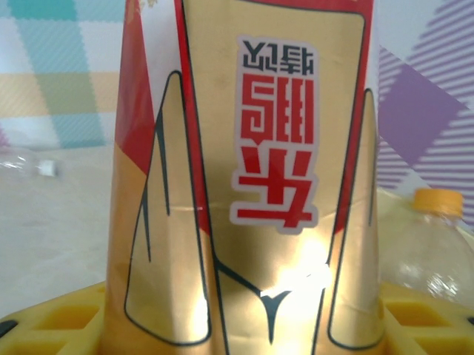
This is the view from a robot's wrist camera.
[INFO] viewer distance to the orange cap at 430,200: 8 in
